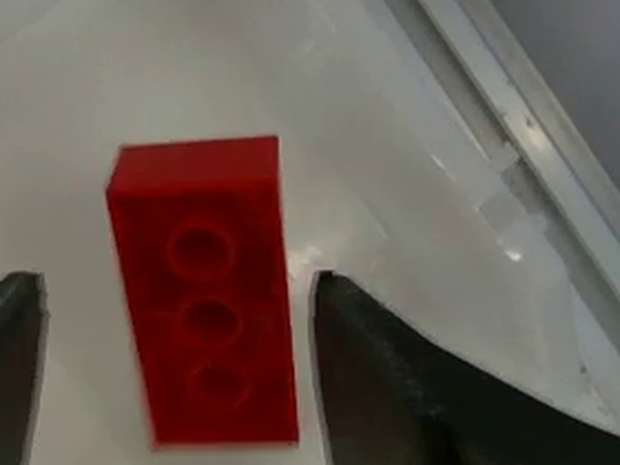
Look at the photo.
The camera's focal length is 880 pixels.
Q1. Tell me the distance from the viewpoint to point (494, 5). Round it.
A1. 27 cm.

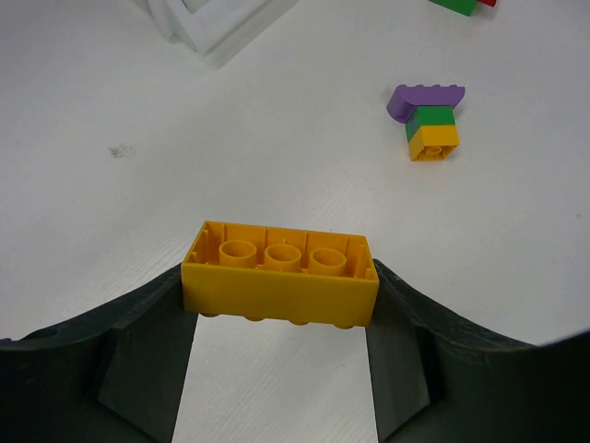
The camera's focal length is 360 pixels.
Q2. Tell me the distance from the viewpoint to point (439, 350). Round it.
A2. 6 cm.

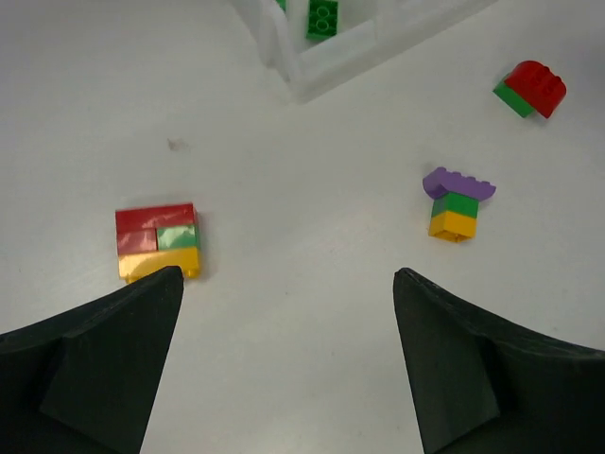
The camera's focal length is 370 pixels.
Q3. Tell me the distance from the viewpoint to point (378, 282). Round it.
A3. 35 cm.

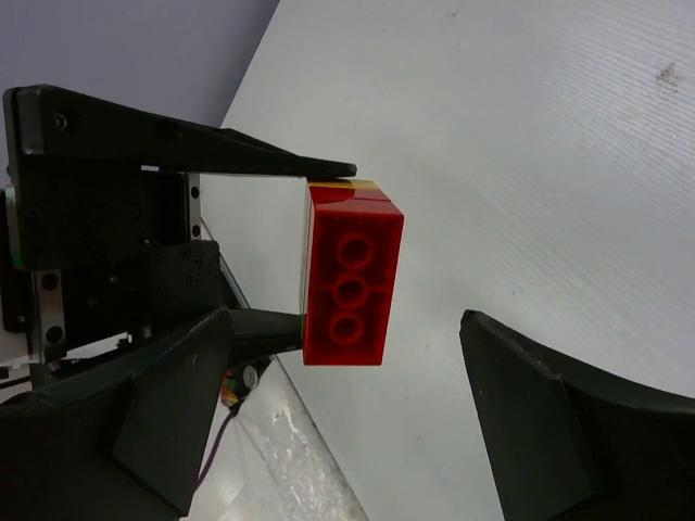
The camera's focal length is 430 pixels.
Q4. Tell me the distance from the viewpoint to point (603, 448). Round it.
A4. 7 cm.

